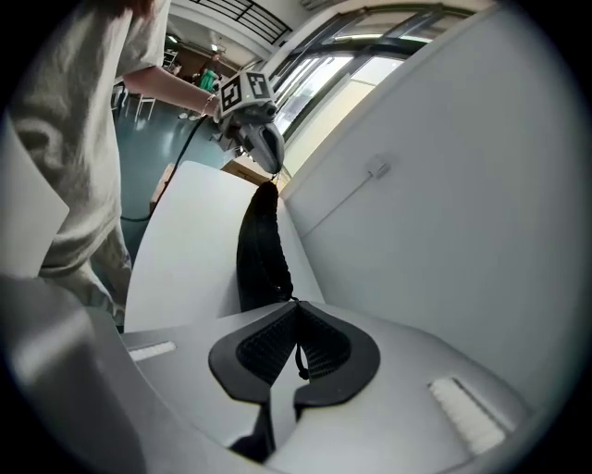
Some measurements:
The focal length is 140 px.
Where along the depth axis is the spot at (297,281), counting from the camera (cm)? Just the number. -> 50.9
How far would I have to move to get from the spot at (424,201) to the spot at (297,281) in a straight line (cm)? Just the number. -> 58.9
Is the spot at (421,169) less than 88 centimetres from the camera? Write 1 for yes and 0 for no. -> 1
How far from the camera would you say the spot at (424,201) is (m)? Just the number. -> 0.421
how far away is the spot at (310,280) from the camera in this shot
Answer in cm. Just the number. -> 56.8
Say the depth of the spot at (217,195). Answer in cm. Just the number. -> 52.1
